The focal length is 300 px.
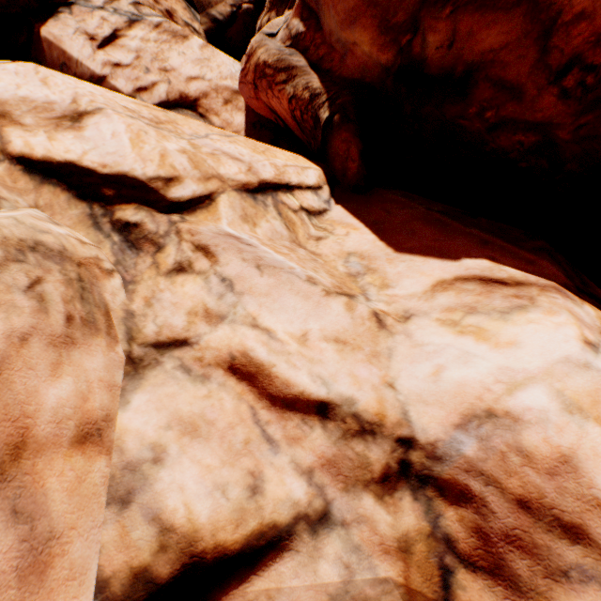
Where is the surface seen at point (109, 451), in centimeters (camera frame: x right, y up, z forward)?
(-228, -180, 359)

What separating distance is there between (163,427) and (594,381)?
16.3 ft

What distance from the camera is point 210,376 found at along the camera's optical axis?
439cm

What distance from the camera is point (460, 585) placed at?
9.52ft

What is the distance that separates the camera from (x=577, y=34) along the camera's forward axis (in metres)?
4.19

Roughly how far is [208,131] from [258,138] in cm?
269

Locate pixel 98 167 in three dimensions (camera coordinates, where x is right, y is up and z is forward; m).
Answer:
(-4.20, 2.76, 6.24)

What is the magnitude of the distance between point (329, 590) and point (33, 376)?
150 inches

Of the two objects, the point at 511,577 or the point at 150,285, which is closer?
the point at 511,577

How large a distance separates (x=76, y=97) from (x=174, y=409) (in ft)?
24.9

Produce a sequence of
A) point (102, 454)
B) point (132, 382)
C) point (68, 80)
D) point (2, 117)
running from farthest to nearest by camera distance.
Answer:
point (68, 80) > point (2, 117) > point (132, 382) > point (102, 454)

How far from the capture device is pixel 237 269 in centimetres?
520

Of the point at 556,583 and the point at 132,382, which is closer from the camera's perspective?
the point at 556,583

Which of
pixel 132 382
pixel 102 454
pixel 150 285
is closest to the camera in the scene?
pixel 102 454

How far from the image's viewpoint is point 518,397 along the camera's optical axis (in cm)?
334

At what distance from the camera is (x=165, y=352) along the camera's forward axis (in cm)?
462

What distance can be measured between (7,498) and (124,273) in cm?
359

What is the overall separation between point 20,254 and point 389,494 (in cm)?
547

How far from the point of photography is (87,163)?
20.3 feet

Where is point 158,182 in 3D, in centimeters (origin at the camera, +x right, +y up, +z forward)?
(-301, 249, 635)

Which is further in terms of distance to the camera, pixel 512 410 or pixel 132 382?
pixel 132 382

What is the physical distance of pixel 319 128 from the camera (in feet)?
26.8

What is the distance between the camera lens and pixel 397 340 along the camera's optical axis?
4.39m
